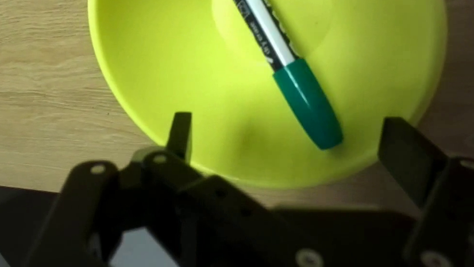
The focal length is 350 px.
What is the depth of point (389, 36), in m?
0.172
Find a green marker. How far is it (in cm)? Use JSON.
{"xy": [276, 45], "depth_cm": 21.4}
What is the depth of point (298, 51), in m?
0.225
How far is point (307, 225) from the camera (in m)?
0.089
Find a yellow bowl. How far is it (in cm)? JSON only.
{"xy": [142, 40], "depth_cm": 21.8}
